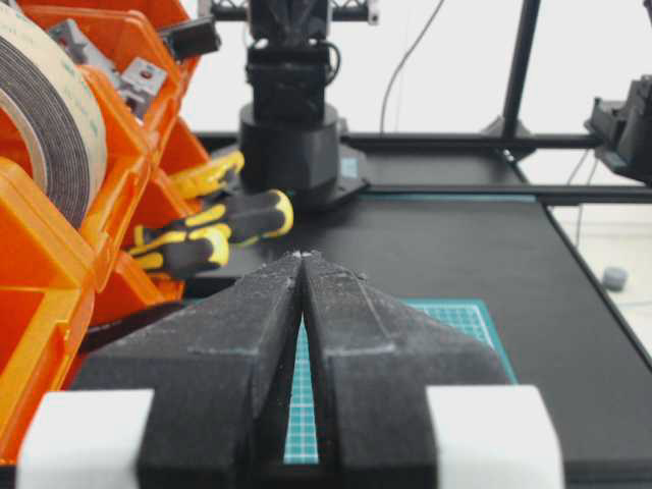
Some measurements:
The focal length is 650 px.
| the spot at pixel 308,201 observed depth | 29 in |
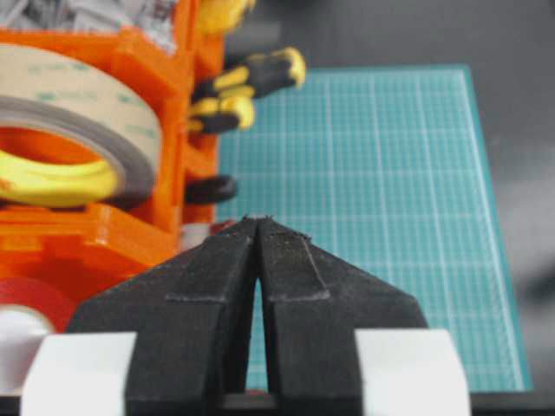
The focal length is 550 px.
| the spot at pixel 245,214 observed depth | 21 in |
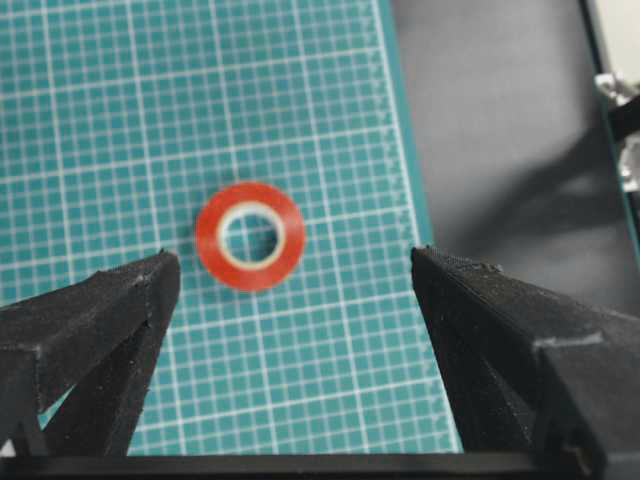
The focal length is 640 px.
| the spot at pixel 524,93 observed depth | 15 in |
